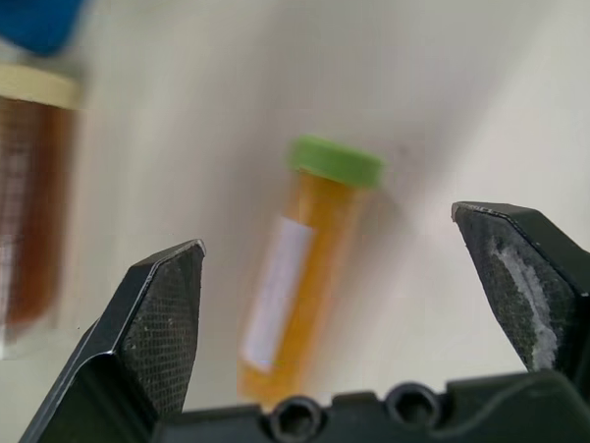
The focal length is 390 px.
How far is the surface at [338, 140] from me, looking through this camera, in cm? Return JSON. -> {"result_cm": 15.1}
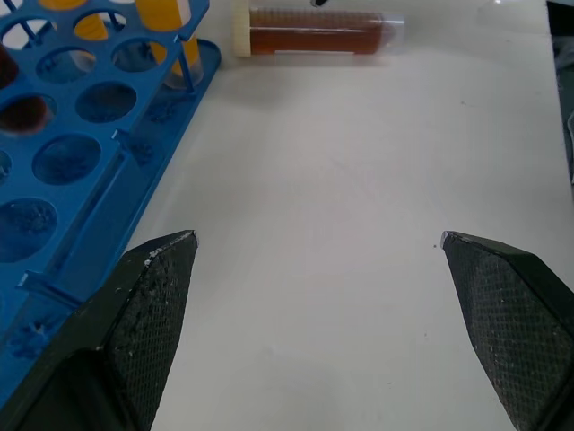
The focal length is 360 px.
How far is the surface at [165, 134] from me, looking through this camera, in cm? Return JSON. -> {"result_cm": 21.6}
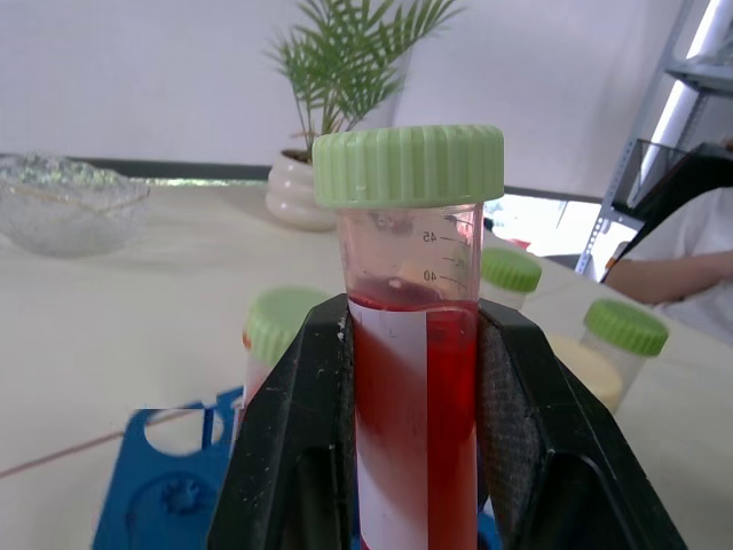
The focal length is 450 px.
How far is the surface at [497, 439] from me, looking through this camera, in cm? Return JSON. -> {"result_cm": 7.2}
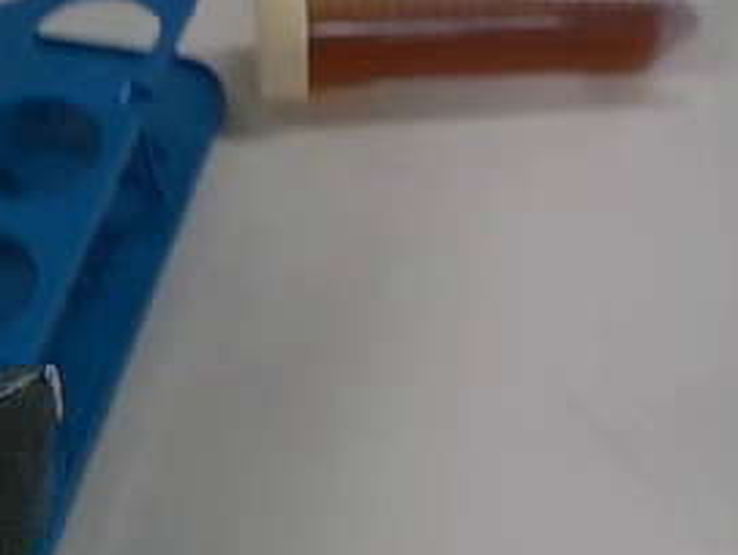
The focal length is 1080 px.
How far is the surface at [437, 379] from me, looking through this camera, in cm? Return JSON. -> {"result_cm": 23.8}
